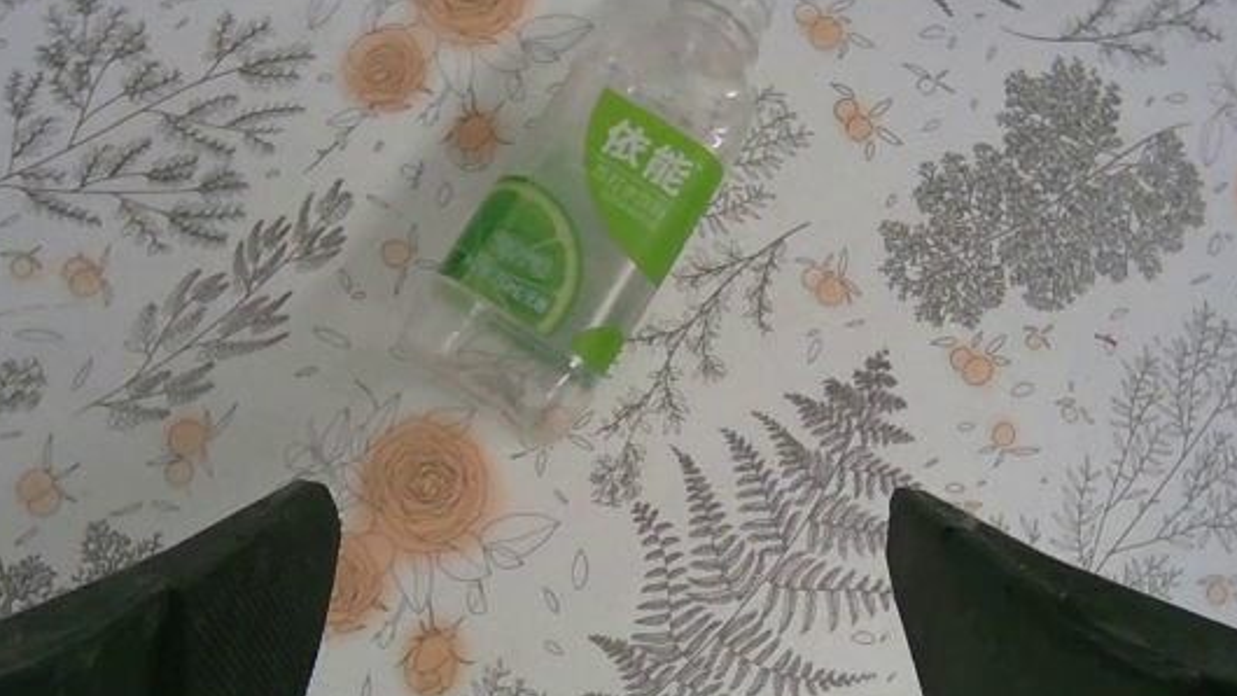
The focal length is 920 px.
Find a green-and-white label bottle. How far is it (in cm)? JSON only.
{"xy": [540, 295], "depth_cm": 25.2}
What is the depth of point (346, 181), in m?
0.307
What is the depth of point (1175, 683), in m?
0.071
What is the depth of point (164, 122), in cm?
30.2
